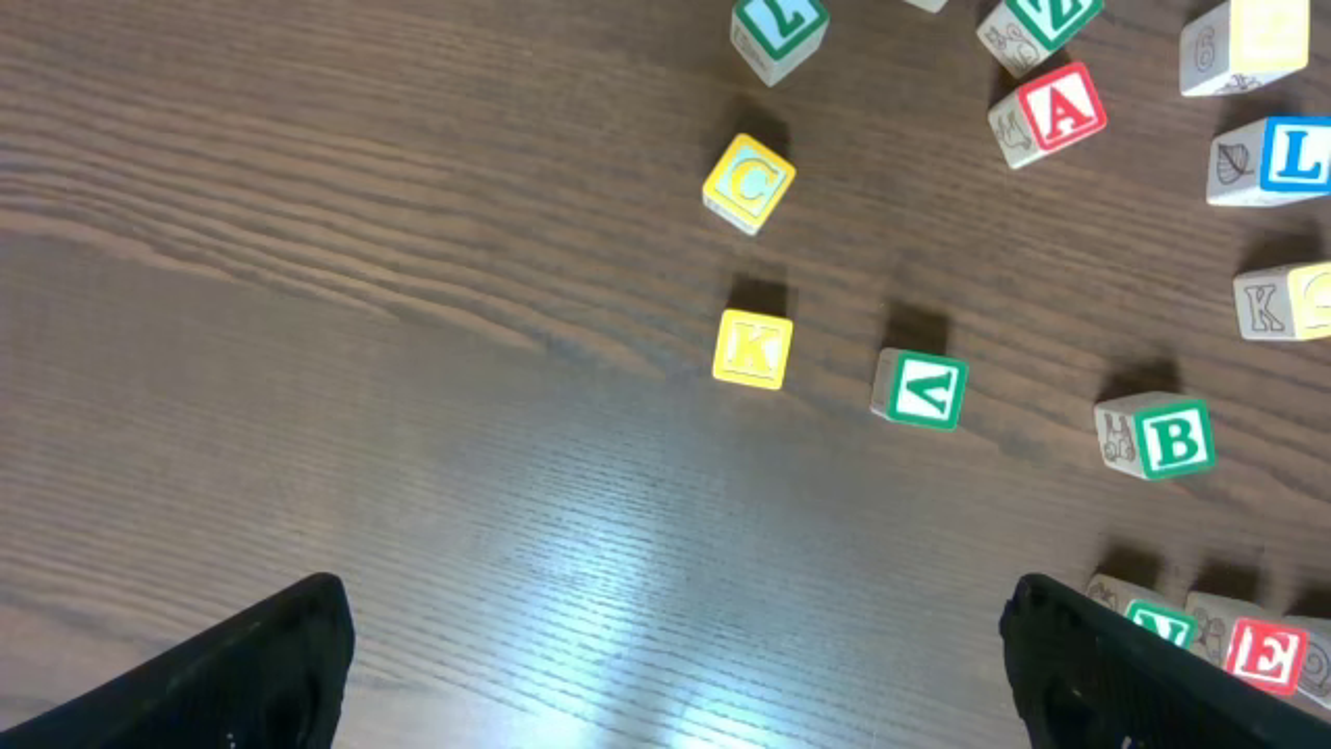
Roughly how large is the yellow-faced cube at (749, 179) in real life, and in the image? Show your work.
Actual span ≈ 3.2 cm
Edges: (725, 216), (769, 151)
Span in pixels = √((769 − 725)² + (216 − 151)²) = 78 px
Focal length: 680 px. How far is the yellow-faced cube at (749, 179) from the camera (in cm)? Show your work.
Distance from the camera = focal length × actual span / span in pixels = 680 × 3.2 / 78 = 27.9 cm
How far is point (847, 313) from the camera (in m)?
0.316
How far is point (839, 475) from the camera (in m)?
0.321
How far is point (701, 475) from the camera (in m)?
0.325
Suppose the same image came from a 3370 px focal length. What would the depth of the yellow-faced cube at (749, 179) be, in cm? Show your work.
Distance from the camera = focal length × actual span / span in pixels = 3370 × 3.2 / 78 = 138.3 cm
